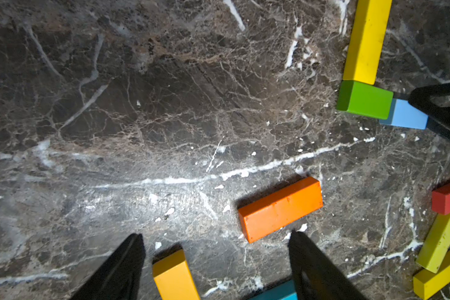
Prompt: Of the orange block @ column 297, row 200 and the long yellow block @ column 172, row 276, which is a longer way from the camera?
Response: The orange block is the more distant one.

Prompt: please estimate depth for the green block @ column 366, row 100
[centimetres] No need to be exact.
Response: Approximately 21cm.

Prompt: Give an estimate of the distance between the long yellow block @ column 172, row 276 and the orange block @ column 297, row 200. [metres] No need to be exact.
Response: The distance is about 0.13m.

